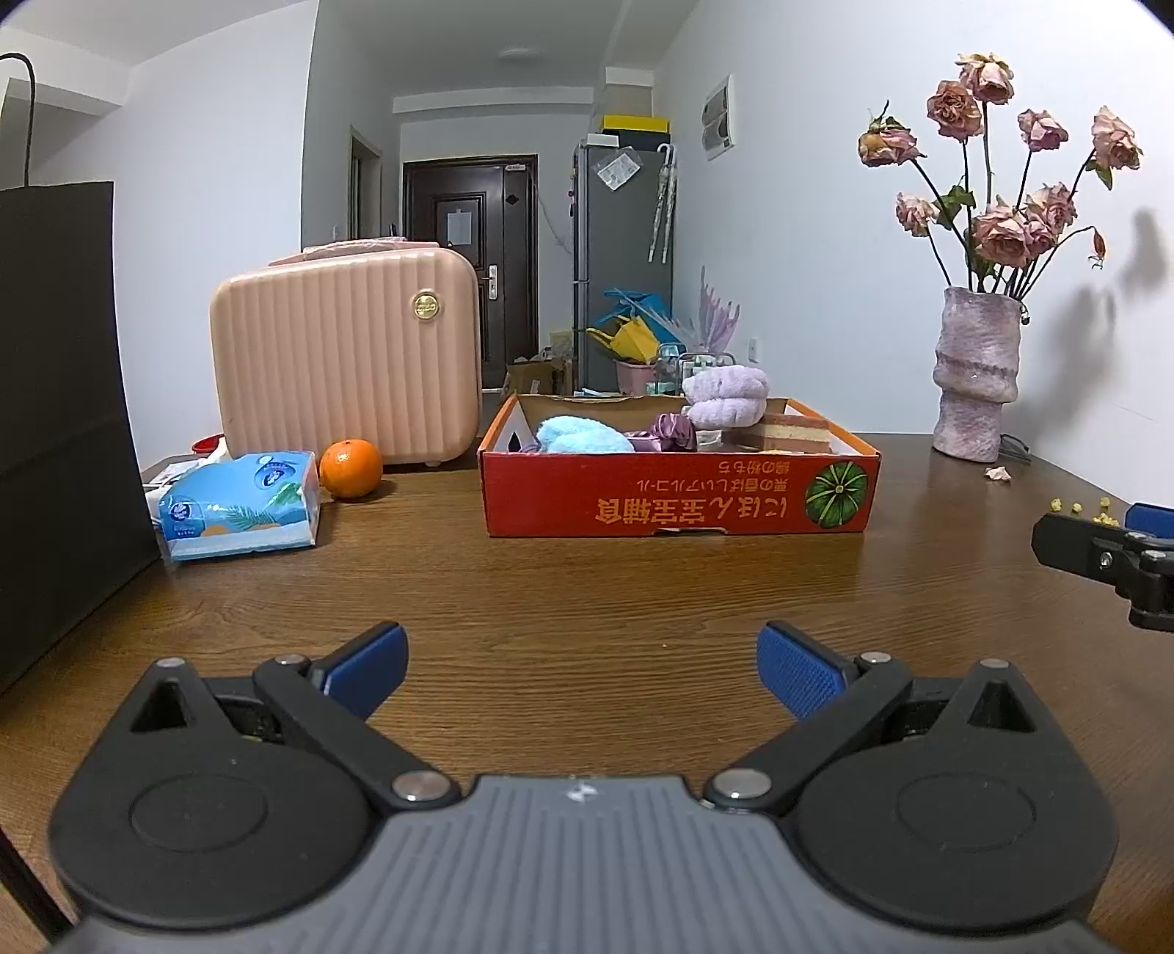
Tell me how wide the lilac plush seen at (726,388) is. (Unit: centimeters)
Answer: Close to 5.2 centimeters.
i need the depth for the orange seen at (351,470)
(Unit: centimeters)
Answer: The orange seen at (351,470) sits about 48.3 centimeters away.
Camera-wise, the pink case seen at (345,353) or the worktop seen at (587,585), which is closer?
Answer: The worktop, I think.
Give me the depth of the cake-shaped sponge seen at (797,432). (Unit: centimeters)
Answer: I'd say 45.3 centimeters.
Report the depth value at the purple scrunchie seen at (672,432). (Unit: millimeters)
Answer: Its depth is about 461 millimeters.
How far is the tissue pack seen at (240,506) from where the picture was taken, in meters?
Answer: 0.368 meters or so.
